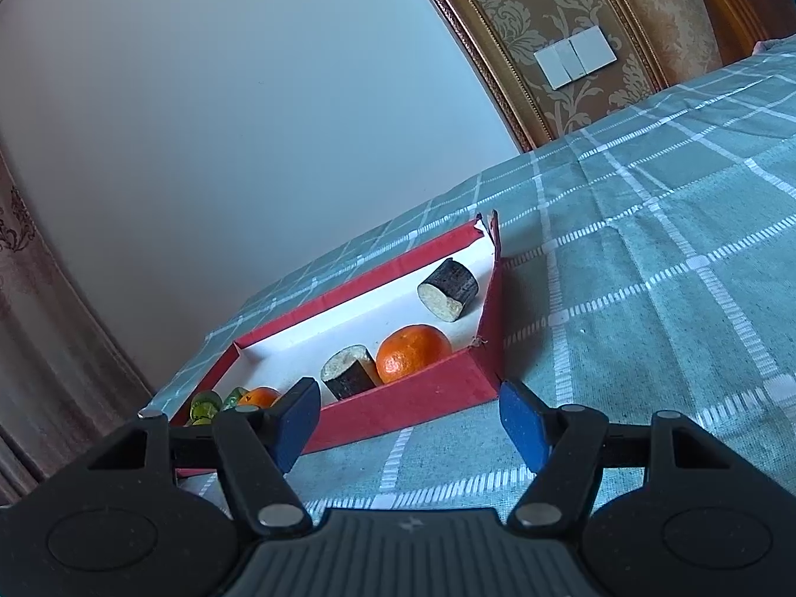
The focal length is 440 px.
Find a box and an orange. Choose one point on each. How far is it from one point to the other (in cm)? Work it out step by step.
Box: at (286, 350), depth ≈ 45.2 cm
Orange: at (413, 347), depth ≈ 24.6 cm
Gap across the image ≈ 13.9 cm
Depth gap = 45.2 − 24.6 = 20.6 cm
Distance = √(gap across the image² + depth gap²) = √(13.9² + 20.6²) = 24.9 cm
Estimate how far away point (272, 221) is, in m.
1.004
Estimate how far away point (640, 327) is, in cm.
19.7
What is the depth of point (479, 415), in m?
0.212
